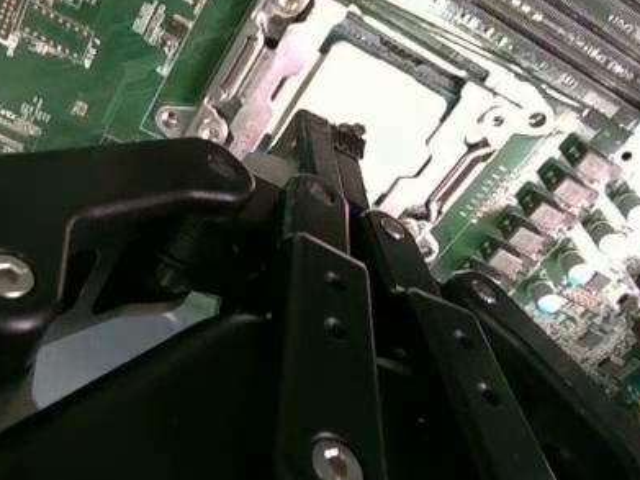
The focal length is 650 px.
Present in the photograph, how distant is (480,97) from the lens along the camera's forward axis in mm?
184

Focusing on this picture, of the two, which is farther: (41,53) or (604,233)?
(604,233)

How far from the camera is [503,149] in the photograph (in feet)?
0.66

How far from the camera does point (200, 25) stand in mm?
176

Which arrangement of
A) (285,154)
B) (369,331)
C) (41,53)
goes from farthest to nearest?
(41,53) → (285,154) → (369,331)

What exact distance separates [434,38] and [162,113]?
3.23 inches

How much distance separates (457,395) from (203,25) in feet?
0.43

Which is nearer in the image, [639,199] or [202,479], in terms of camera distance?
[202,479]

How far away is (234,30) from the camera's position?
6.99 inches

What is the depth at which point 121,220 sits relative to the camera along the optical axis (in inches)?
3.54

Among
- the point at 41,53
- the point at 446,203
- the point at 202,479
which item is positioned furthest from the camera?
the point at 446,203

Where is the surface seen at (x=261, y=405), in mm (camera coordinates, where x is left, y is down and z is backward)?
(7, 18, -74)

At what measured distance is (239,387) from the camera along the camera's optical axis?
0.08 m

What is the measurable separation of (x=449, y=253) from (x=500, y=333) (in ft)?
0.36

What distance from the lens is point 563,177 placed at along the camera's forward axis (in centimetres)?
20.1

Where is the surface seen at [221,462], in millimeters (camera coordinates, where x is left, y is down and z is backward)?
(10, 23, -68)

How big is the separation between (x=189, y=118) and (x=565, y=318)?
15.0cm

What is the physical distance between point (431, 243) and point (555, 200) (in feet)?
0.13

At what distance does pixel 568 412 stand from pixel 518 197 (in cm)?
11.8

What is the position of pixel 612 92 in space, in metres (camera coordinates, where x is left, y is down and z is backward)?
(-0.084, -0.042, -0.188)

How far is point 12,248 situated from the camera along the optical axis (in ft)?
0.24

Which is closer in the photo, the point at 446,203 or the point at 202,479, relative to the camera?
the point at 202,479

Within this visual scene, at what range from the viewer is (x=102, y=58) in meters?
0.18
